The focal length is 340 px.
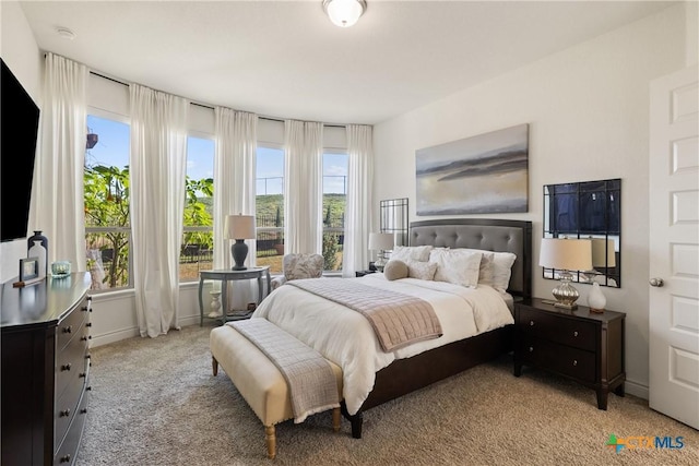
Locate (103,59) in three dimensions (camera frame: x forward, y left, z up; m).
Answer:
(3.32, 2.44, 1.72)

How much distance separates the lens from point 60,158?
3357mm

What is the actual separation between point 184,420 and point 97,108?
3.42 meters

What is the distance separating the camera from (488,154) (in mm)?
3768

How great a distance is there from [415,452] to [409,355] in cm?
58

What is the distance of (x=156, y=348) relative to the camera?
362 centimetres

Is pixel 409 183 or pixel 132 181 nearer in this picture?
pixel 132 181

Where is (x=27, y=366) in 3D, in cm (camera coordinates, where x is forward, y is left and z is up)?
(133, 128, -53)

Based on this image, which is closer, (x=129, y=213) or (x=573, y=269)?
(x=573, y=269)

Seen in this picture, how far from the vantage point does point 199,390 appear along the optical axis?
8.96 feet

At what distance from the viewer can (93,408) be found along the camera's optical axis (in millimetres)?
2463

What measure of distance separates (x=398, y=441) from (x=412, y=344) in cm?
61

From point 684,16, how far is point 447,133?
2.21 meters

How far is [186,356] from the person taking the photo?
11.2ft

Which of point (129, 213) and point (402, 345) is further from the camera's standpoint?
point (129, 213)

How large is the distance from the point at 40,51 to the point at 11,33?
105 centimetres

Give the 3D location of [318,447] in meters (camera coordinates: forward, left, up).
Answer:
(2.03, 0.19, -1.30)

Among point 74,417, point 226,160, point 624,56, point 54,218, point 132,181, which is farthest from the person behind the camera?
point 226,160

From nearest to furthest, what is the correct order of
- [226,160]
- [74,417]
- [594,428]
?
[74,417], [594,428], [226,160]

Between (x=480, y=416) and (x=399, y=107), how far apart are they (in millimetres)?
3828

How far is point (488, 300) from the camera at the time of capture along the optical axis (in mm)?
2984

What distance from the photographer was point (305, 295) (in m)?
2.98

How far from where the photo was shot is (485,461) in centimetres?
192
